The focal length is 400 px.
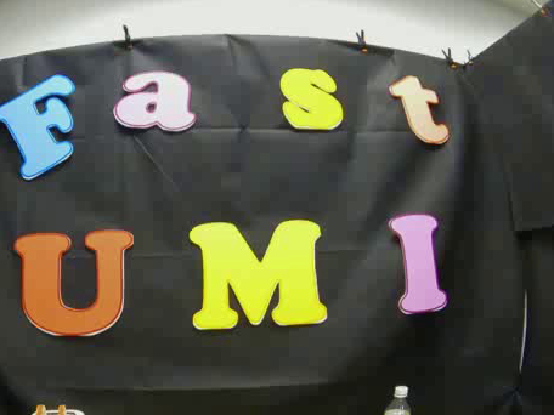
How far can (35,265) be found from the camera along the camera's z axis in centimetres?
81.8

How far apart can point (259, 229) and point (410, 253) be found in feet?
1.396

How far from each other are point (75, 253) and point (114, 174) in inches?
10.26

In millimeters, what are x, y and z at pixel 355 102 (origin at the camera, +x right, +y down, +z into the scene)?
(267, -374, 1169)

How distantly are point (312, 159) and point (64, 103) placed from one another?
0.723 meters

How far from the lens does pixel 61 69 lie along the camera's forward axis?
3.265ft

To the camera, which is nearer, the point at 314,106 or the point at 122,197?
the point at 122,197

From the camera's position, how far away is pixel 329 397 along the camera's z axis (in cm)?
90.3

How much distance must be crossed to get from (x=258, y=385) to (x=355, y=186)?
0.656 meters

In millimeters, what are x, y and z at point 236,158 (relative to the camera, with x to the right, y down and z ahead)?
(-103, -150, 1039)

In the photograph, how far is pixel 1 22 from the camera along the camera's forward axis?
4.962 feet

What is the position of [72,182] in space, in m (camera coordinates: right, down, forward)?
(-0.527, -0.092, 0.917)

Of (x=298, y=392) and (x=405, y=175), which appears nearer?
(x=298, y=392)

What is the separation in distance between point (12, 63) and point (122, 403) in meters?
1.220

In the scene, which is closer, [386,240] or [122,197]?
[122,197]

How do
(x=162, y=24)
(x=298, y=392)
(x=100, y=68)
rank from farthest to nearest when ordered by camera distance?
(x=162, y=24) → (x=100, y=68) → (x=298, y=392)

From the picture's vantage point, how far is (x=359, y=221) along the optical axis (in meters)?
1.059

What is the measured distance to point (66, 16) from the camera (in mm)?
1564

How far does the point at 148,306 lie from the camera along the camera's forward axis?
2.862 feet

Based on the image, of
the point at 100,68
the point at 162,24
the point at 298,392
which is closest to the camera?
the point at 298,392

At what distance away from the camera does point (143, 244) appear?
0.918 meters

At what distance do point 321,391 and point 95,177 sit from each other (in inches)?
34.41

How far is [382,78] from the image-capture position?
1221 mm
